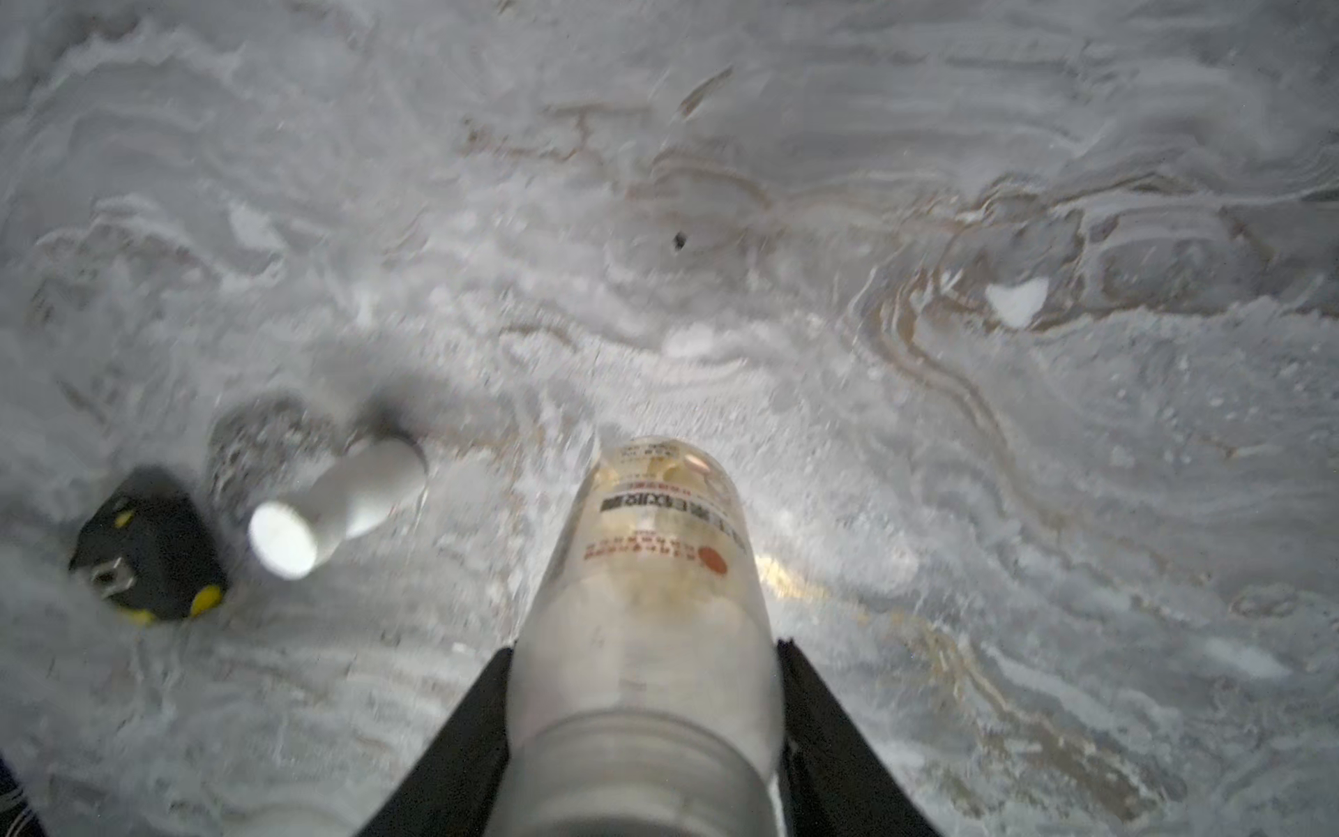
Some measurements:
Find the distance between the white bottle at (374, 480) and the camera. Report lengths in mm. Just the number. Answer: 224
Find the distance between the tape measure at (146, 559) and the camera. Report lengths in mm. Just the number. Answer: 280
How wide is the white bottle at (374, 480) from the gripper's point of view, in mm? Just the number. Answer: 30
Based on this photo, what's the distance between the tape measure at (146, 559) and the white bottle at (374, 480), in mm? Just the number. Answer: 185
